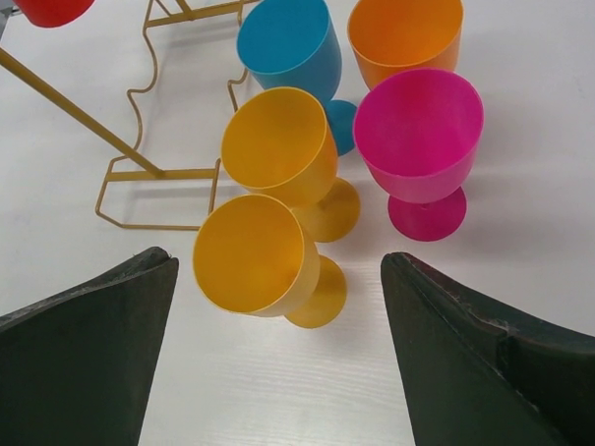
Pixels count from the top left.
Query: Sweeping the gripper from the image's right edge toward its left edge, which object does it meet first, the yellow cup located at (265, 276) or the orange cup located at (407, 14)?
a: the yellow cup
b: the orange cup
Result: b
Query: In OpenGL-style texture coordinates with v = 0 at the bottom of the image, which has the smaller v, the pink cup located at (418, 122) or the orange cup located at (407, 14)?
a: the orange cup
b: the pink cup
Result: b
Query: Would moving the yellow cup located at (265, 276) rightward in the camera view bring it horizontally closer to the pink cup located at (418, 122)?
a: no
b: yes
Result: b
Query: Working leftmost-first in the camera view, which should be grasped before the other, the pink cup located at (418, 122) or the blue cup located at (288, 45)?
a: the blue cup
b: the pink cup
Result: a
Query: If the photo is trimmed a little at a time from the top, which of the blue cup located at (288, 45) or the yellow cup located at (265, 276) gets cut off first?
a: the blue cup
b: the yellow cup
Result: a
